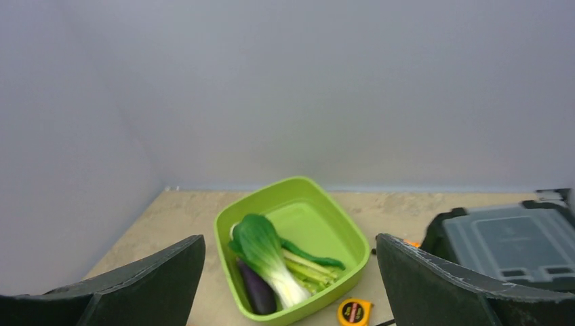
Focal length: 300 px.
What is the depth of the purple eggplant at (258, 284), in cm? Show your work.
Physical size ≈ 4.3 cm
Edge pixels: (245, 289), (266, 282)
Apparent size = √((266 − 245)² + (289 − 282)²) = 22 px
Depth = focal length × physical size / apparent size = 300 × 4.3 / 22 = 58.6 cm
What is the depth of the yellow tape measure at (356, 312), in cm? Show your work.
Physical size ≈ 5.7 cm
Edge pixels: (338, 312), (369, 312)
Apparent size = 369 − 338 = 31 px
Depth = focal length × physical size / apparent size = 300 × 5.7 / 31 = 55.2 cm
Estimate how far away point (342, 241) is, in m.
0.672
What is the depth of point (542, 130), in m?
0.613
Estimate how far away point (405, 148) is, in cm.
72.5
